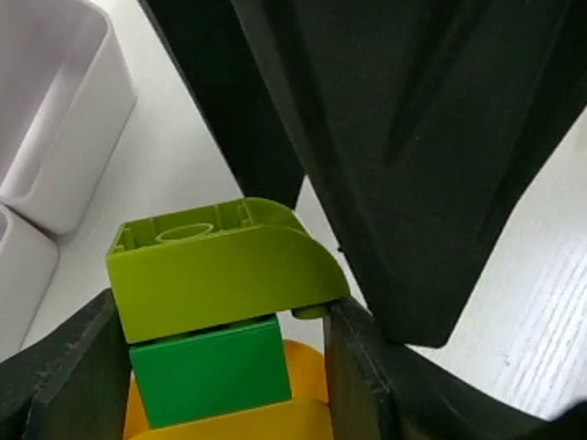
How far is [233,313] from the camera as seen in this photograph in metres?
0.13

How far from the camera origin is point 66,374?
0.09m

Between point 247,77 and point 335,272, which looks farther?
point 247,77

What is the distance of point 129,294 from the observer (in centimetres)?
12.7

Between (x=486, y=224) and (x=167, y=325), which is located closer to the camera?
(x=486, y=224)

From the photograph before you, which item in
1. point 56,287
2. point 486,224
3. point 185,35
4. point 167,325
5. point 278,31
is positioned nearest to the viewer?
point 278,31

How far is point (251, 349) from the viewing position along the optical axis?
13.2 cm

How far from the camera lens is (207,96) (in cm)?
16.1

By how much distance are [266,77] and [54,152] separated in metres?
0.20

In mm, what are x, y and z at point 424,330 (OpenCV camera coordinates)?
(21, 18, 105)

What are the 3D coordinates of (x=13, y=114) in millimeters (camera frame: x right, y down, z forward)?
(-142, -53, 315)

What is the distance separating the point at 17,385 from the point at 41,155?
10.46 inches

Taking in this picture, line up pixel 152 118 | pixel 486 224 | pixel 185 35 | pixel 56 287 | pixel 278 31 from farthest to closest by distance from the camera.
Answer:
1. pixel 152 118
2. pixel 56 287
3. pixel 185 35
4. pixel 486 224
5. pixel 278 31

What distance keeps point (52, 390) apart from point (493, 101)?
0.08m

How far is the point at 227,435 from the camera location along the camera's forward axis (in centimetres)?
13.6

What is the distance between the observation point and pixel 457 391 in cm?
8.8

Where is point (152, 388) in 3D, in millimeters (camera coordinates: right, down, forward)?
(-29, 35, 131)

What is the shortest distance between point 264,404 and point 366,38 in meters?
0.08

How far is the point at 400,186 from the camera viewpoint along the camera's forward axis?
0.09 metres

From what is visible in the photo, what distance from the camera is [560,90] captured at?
9.3 centimetres

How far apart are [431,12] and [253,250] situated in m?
0.06

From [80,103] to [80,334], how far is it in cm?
18.3
